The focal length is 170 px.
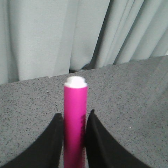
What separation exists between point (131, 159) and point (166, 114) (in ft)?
1.293

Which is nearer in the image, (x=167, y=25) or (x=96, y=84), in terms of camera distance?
(x=96, y=84)

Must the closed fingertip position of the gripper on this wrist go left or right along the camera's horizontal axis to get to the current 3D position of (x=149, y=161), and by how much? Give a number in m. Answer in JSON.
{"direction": "right", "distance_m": 0.116}

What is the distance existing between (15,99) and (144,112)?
276 millimetres

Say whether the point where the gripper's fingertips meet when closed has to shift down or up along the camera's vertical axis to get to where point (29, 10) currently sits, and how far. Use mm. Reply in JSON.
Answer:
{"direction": "up", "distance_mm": 150}

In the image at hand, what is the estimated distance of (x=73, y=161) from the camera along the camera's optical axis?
0.102 metres

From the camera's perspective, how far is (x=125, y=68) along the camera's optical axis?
532 millimetres

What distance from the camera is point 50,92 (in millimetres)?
357

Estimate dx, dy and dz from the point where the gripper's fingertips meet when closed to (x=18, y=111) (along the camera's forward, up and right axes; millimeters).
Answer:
(184, -20, -109)

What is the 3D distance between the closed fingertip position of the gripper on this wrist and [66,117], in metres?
0.021

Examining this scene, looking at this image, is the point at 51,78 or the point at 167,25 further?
the point at 167,25

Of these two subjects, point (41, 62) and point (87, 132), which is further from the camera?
point (41, 62)

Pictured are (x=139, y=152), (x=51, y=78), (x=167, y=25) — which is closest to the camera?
(x=139, y=152)

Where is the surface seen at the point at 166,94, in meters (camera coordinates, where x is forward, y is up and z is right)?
(0.484, -0.028, 0.224)

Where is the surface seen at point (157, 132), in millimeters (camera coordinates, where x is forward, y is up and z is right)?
(363, -98, 148)

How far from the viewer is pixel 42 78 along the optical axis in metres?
0.385

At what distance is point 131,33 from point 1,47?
34.5 centimetres

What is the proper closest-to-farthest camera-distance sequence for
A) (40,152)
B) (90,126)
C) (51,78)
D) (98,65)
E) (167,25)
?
(40,152) < (90,126) < (51,78) < (98,65) < (167,25)

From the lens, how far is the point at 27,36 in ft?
1.012

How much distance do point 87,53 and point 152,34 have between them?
0.233 metres

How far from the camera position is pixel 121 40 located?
47.6 cm

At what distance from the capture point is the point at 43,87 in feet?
1.195

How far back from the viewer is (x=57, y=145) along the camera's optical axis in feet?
0.254

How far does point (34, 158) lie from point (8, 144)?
0.715ft

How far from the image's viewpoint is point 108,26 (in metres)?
0.423

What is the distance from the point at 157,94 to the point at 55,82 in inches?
10.70

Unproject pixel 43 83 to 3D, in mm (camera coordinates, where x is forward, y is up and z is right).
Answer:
(372, 0, -87)
